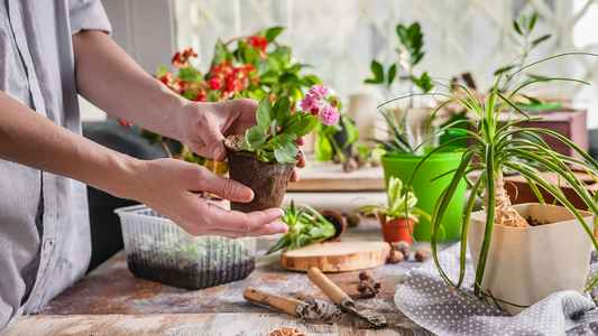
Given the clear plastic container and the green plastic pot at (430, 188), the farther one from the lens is the green plastic pot.
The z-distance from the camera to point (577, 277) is sixty-eight centimetres.
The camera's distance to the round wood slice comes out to eighty-seven centimetres.
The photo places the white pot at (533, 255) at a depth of sixty-six centimetres.
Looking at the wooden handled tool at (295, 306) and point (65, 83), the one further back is point (65, 83).
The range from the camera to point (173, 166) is sixty-six centimetres.
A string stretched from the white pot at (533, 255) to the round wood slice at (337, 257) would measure thirty centimetres.
